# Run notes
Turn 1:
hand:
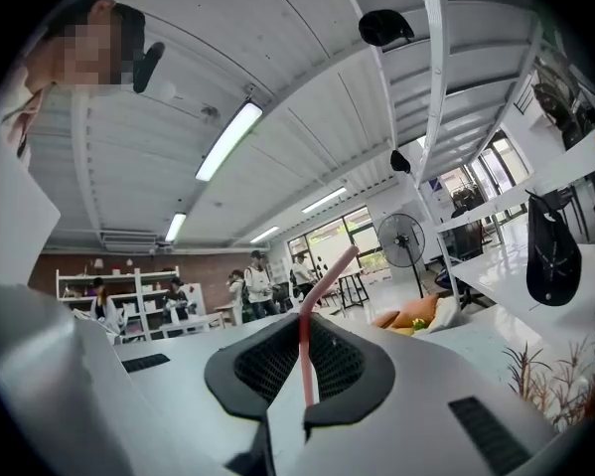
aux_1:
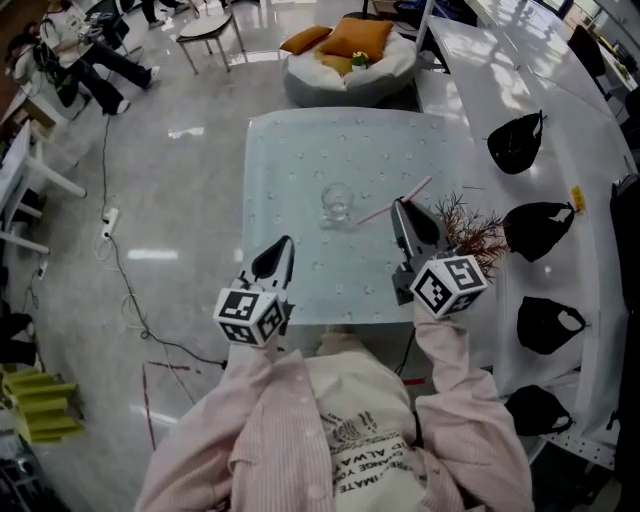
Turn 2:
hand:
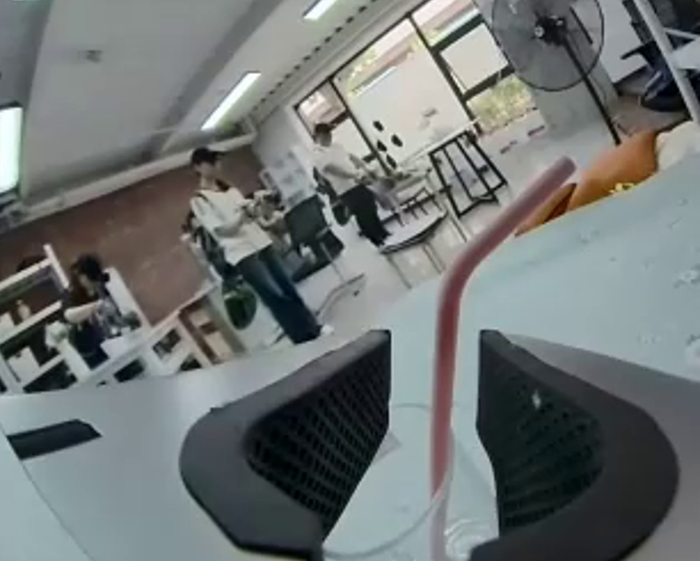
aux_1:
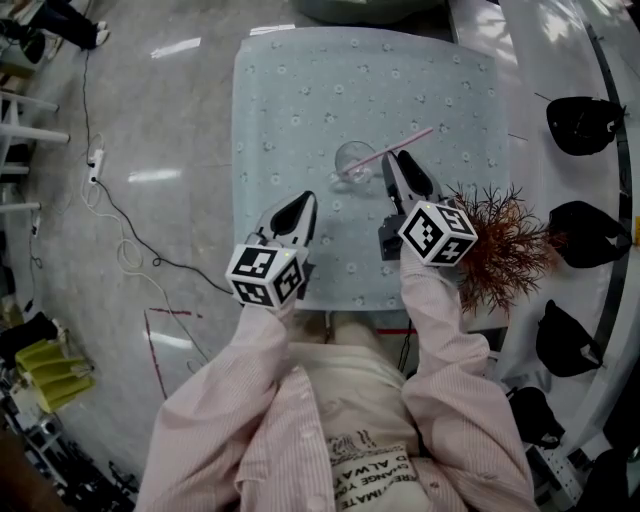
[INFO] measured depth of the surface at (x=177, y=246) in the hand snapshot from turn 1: 3.77 m.
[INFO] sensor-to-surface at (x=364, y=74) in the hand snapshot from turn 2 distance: 3.96 m.
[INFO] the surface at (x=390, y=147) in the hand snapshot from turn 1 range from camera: 2.34 m.
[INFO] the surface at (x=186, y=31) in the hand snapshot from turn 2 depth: 2.62 m.
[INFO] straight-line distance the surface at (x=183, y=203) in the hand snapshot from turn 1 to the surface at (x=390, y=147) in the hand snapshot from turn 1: 4.20 m.
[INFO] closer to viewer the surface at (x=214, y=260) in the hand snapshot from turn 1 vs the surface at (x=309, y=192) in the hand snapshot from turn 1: The surface at (x=309, y=192) in the hand snapshot from turn 1.
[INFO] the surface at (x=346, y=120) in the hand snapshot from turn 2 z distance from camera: 4.06 m.
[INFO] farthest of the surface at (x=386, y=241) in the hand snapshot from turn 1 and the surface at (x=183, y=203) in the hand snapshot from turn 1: The surface at (x=183, y=203) in the hand snapshot from turn 1.
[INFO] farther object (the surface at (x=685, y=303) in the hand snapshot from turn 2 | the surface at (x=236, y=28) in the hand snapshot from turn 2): The surface at (x=236, y=28) in the hand snapshot from turn 2.
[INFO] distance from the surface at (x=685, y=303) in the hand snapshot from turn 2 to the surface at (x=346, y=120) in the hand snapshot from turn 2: 4.37 m.
